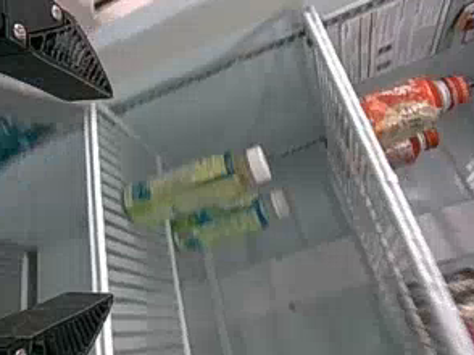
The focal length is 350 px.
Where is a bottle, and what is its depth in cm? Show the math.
Location: (208, 183)
Opposite edges: (124, 207), (268, 165)
Span in pixels = √((268 − 124)² + (207 − 165)²) = 150 px
True span ≈ 17.8 cm
Depth = focal length × true span ÷ span in pixels = 350 × 17.8 ÷ 150 = 41.5 cm
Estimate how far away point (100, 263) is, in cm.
34.8
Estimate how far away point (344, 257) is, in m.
0.611
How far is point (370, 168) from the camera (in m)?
0.305
